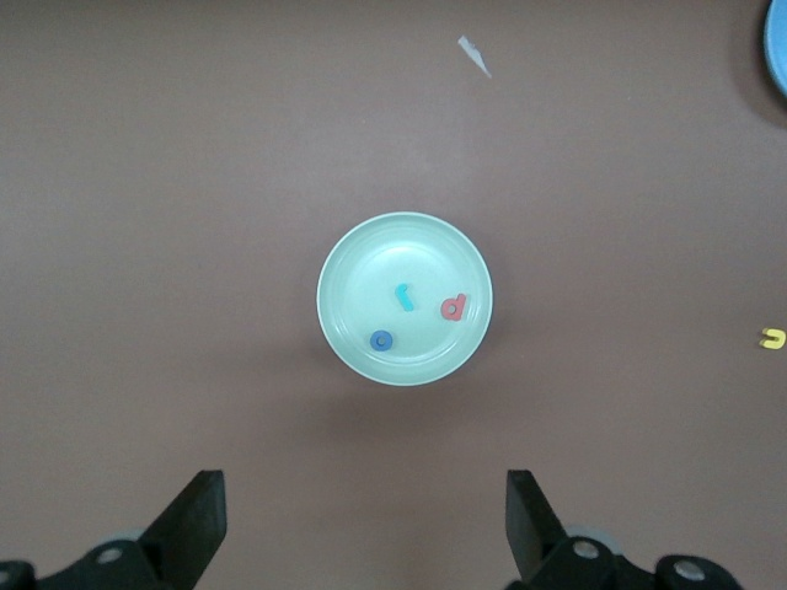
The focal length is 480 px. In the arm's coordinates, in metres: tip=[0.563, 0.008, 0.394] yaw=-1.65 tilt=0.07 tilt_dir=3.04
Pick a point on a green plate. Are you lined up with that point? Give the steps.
Green plate: pixel (406, 283)
Where the gripper would land: (389, 300)
Error right in the picture ≈ 0.021 m
Error up in the picture ≈ 0.020 m
Picture right, in the arm's axes = (cos(yaw), sin(yaw)) = (cos(-1.65), sin(-1.65)) = (-0.079, -0.997)
Picture up, in the arm's axes = (-sin(yaw), cos(yaw)) = (0.997, -0.079)
Move = error right × picture right + error up × picture up = 0.021 × (-0.079, -0.997) + 0.020 × (0.997, -0.079) = (0.018, -0.023) m
Goal = tip + move = (0.563, 0.008) + (0.018, -0.023) = (0.581, -0.015) m
Distance to move = √(0.018² + (-0.023)²) = 0.029 m
Lined up (within 0.02 m)? 0.029 ≥ 0.02, so no
